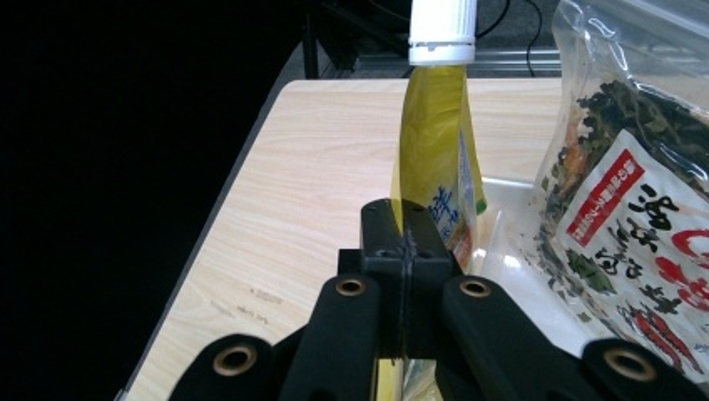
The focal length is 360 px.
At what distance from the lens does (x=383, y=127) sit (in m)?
0.452

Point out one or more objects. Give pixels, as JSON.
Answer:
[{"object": "yellow pouch", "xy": [435, 126]}, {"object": "white screw cap", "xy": [440, 29]}]

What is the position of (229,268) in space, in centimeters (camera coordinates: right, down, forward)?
(-15.8, 8.6, 46.2)

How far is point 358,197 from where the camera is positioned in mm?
422

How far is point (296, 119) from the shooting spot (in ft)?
1.734

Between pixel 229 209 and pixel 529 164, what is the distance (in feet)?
1.248

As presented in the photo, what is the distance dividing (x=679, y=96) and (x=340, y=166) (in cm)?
35.0

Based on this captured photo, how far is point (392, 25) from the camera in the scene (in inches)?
53.91

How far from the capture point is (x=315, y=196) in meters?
0.452

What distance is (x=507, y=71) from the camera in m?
1.189

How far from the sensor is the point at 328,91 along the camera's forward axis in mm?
527

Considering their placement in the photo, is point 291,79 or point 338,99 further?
point 291,79

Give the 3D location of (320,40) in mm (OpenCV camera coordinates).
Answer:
(-130, -609, 1384)

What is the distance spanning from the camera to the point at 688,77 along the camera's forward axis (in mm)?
130

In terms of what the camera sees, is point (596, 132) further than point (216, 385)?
Yes

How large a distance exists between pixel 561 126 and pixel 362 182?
0.854 ft

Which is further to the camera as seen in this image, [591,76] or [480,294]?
[591,76]

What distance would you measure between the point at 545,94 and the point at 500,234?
0.176 metres
